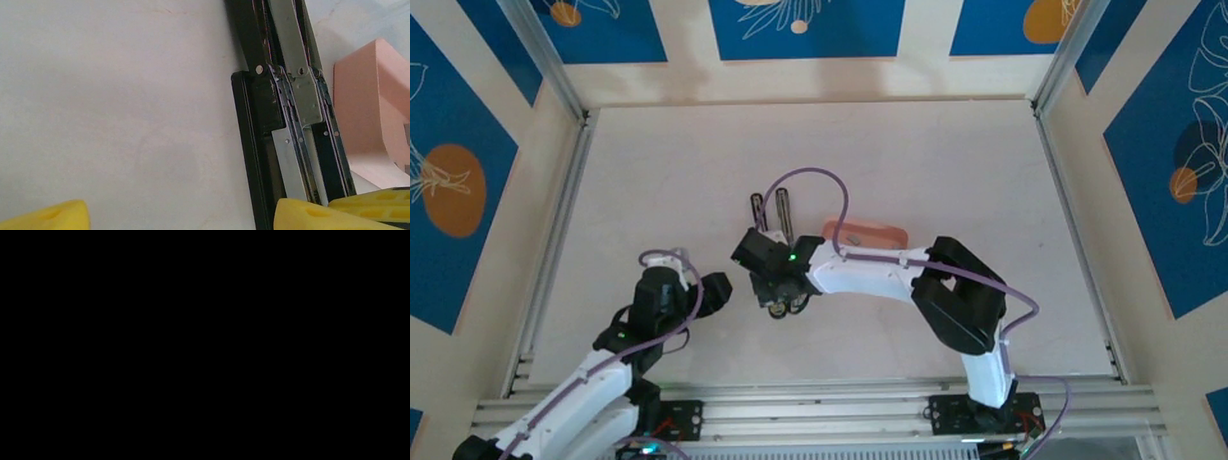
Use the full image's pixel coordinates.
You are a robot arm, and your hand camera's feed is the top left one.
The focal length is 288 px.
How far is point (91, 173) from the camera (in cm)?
13.9
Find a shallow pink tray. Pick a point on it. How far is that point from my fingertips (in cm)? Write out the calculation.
Where the fingertips would meet: pixel (181, 213), depth ≈ 9.4 cm
Shallow pink tray: pixel (366, 100), depth ≈ 23.9 cm
Forward = object depth - fingertip depth = 23.9 - 9.4 = 14.5 cm
Right of the fingertips ≈ 15.8 cm
Down from the fingertips ≈ -4.0 cm
Distance = sqrt(forward^2 + right^2 + down^2) = sqrt(14.5^2 + 15.8^2 + (-4.0)^2) = 21.8 cm
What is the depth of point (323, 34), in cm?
30.2
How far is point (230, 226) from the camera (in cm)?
17.4
